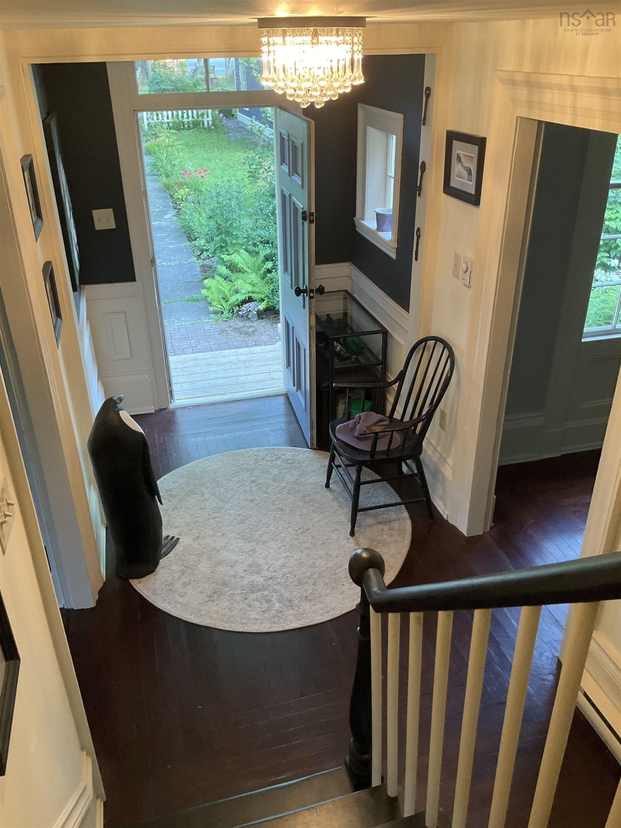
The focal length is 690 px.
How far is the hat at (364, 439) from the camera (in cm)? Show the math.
Endpoints: (335, 436), (401, 434)
True span ≈ 33.3 cm
Apparent span = √((401 − 335)² + (436 − 434)²) = 66 px
Distance = focal length × true span ÷ apparent span = 690 × 33.3 ÷ 66 = 348.1 cm
